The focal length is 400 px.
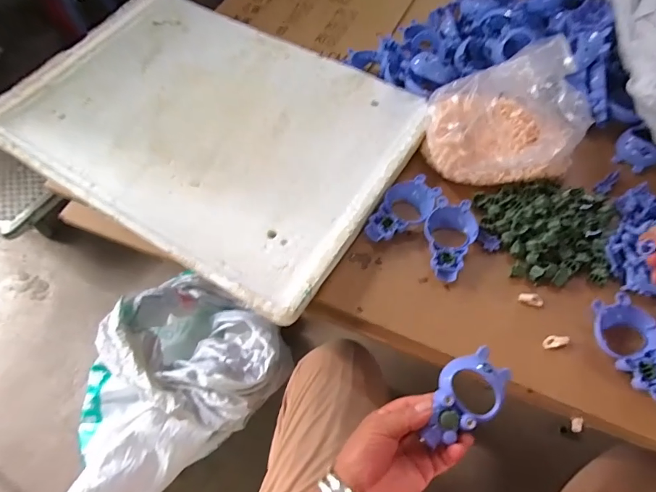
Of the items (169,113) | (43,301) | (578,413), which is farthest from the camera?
(43,301)

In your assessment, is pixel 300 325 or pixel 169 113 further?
pixel 300 325

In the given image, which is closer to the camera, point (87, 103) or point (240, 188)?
point (240, 188)

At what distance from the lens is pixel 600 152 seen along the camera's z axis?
54.1 cm

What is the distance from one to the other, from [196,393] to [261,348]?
0.407ft

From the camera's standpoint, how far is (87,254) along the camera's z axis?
3.592 ft

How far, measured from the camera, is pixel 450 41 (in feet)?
2.015

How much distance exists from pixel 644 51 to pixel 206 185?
576 mm

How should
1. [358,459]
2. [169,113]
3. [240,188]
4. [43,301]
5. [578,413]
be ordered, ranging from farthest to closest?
[43,301], [169,113], [240,188], [578,413], [358,459]

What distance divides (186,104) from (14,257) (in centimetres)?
79.8

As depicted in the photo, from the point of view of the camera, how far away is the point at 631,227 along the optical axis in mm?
466

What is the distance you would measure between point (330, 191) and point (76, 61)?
1.531 ft

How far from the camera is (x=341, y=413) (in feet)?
1.519

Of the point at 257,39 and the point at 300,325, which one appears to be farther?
the point at 300,325

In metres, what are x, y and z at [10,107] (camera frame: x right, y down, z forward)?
(-0.459, -0.199, 0.611)

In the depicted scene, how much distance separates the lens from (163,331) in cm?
88.8

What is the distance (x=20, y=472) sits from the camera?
0.834 meters

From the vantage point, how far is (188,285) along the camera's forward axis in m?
0.891

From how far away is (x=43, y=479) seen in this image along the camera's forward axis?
830 mm

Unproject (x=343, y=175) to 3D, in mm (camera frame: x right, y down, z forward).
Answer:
(21, -92, 531)

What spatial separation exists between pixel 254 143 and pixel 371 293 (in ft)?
0.912

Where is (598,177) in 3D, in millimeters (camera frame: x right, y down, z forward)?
(356, -89, 516)

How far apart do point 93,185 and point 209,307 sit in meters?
0.482
